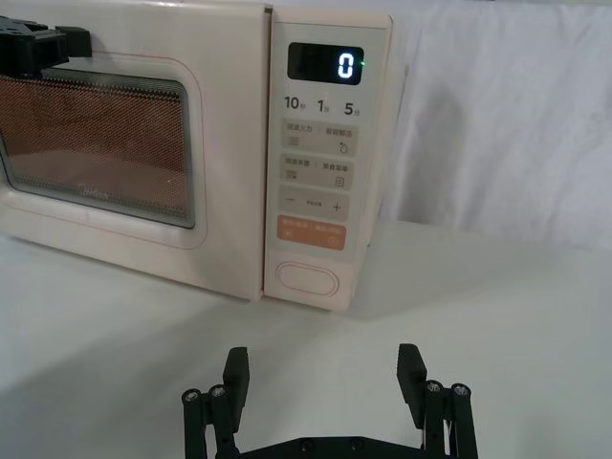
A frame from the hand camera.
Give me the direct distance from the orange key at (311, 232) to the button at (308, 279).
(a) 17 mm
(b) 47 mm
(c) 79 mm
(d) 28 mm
(b)
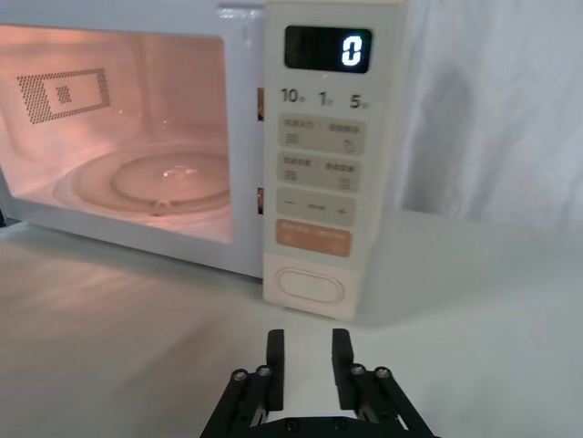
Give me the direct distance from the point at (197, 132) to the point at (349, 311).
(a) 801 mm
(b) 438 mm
(b)
